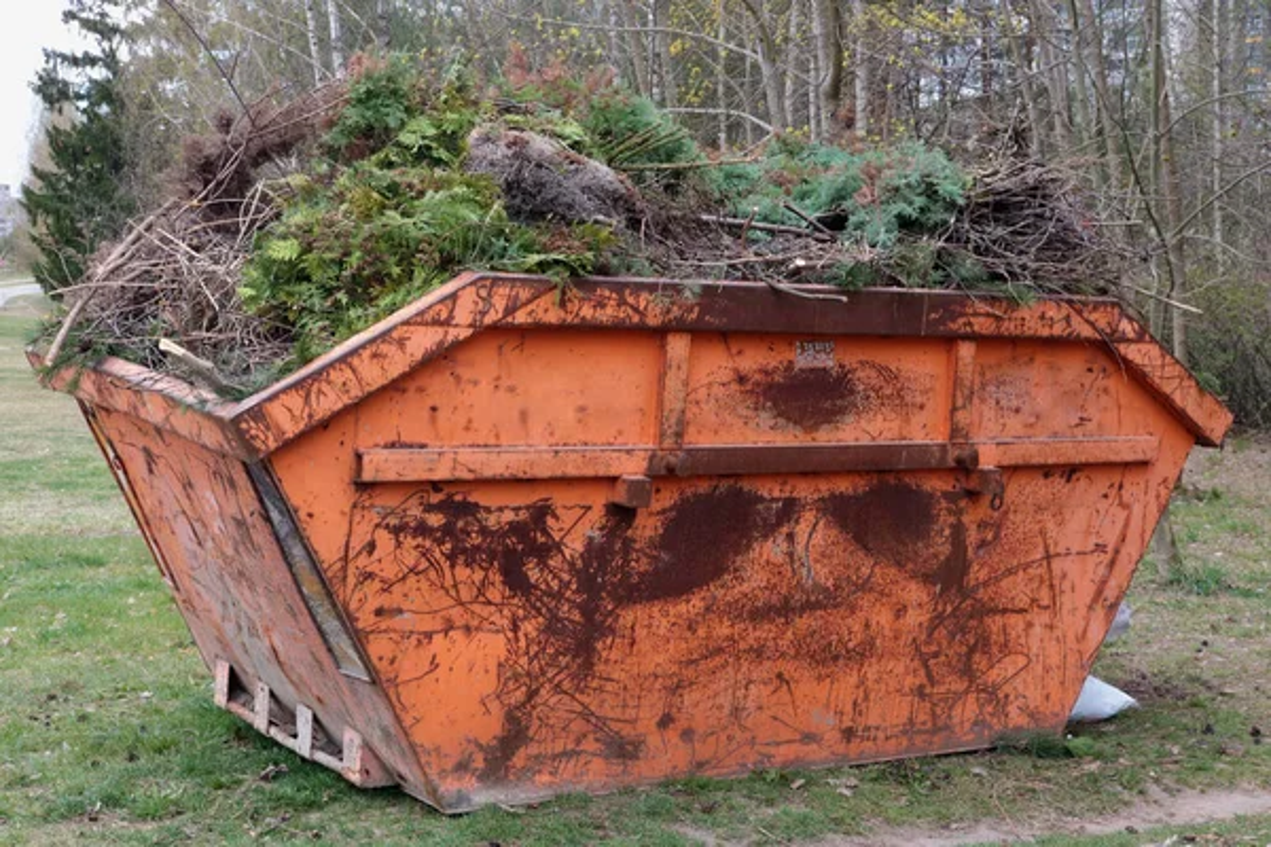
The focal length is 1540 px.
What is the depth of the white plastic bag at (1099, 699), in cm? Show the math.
Edges: (1074, 705), (1137, 705)
True size ≈ 27.8 cm
Size in the image = 1137 − 1074 = 63 px
Depth = focal length × true size ÷ size in the image = 1540 × 27.8 ÷ 63 = 679.6 cm
